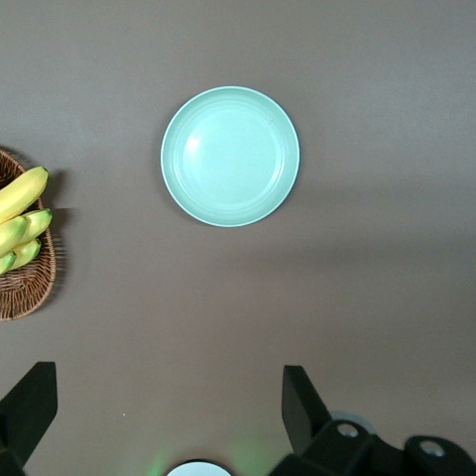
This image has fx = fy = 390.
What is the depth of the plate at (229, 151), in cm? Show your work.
Actual size ≈ 19.8 cm
Opposite edges: (230, 86), (230, 226)
Size in pixels = 226 - 86 = 140 px
Depth = focal length * actual size / size in pixels = 390 * 19.8 / 140 = 55.2 cm
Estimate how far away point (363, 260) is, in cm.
60.7
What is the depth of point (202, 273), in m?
0.62
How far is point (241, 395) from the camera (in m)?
0.66
